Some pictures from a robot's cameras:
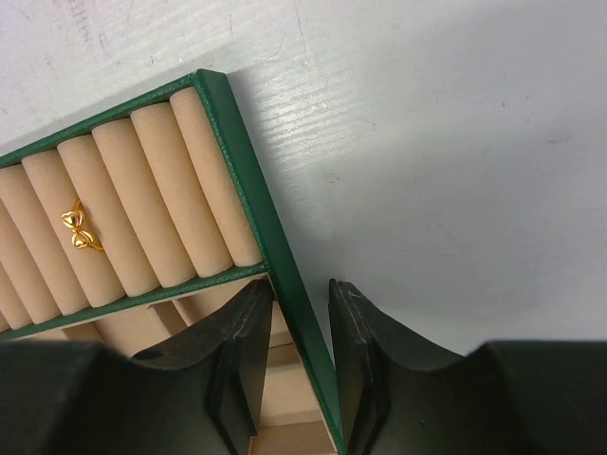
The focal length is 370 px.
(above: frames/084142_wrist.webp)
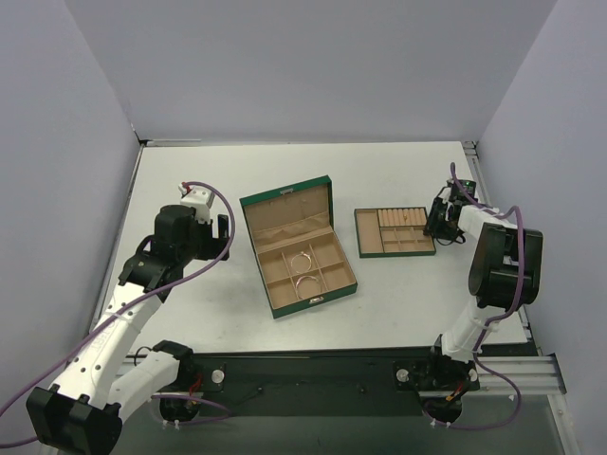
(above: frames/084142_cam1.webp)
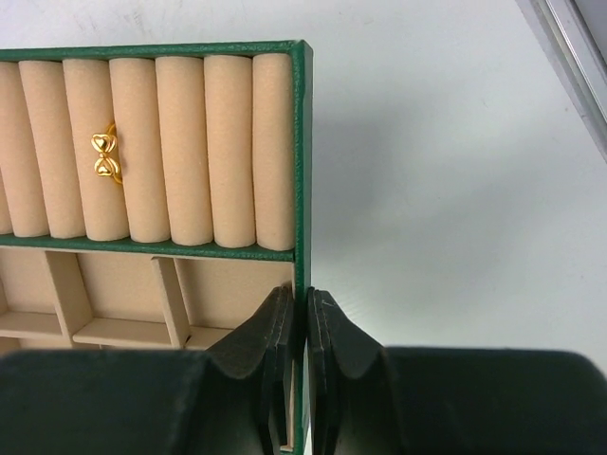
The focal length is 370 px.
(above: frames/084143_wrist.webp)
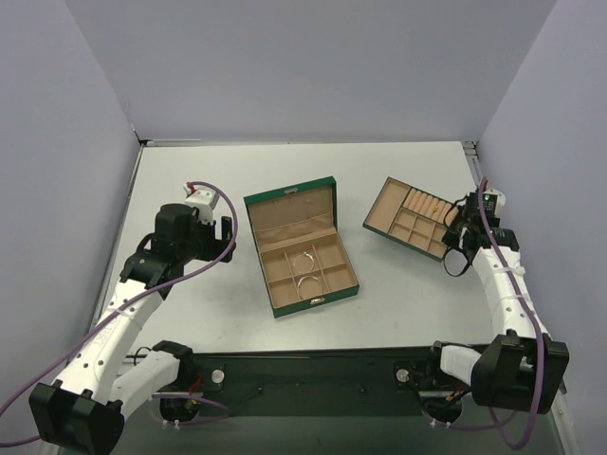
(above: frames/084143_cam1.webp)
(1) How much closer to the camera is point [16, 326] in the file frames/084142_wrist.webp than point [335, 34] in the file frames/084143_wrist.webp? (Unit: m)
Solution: 0.097
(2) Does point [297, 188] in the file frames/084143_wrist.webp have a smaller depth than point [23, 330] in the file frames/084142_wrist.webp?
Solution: Yes.
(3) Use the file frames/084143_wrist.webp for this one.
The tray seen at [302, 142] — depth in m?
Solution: 0.112
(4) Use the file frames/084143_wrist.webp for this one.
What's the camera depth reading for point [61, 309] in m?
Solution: 0.149
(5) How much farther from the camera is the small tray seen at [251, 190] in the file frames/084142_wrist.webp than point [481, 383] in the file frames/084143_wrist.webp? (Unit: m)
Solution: 0.098
